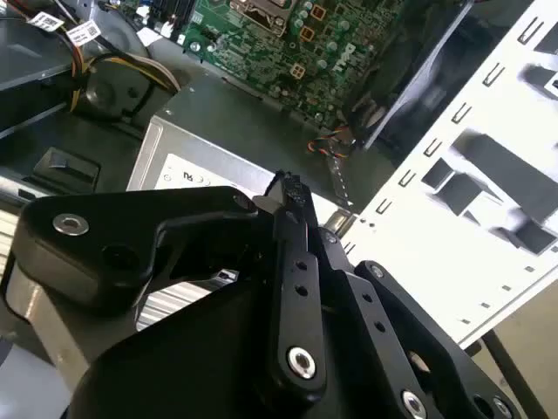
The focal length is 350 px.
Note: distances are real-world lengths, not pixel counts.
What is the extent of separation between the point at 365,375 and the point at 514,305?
1.820 ft

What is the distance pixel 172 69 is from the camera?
32.8cm

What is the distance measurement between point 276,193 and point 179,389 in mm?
101

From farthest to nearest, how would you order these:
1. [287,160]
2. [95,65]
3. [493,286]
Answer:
[493,286], [95,65], [287,160]

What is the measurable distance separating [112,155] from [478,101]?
293 mm

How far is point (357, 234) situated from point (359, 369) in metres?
0.16

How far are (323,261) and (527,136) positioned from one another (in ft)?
1.19

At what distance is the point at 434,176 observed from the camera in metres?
0.35

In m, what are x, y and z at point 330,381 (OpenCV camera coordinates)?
(0.011, 0.035, 0.069)

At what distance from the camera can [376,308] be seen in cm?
8.8

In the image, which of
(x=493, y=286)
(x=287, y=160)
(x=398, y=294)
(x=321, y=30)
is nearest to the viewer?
(x=398, y=294)

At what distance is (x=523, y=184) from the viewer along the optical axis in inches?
11.39

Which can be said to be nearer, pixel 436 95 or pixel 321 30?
pixel 436 95

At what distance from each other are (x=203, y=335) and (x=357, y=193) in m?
0.19

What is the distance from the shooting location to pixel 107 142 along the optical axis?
0.33 meters

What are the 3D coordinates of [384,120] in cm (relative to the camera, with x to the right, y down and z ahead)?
(6.2, -5.1, 19.9)

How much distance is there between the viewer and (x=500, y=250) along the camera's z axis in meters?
0.45

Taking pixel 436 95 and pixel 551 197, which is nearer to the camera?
pixel 436 95

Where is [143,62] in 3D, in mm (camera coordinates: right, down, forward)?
(-125, -136, 319)

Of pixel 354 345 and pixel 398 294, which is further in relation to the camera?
pixel 398 294

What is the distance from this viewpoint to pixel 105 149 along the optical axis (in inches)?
12.65

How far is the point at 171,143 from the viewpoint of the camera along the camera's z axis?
8.22 inches

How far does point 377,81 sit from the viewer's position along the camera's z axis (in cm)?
24.1
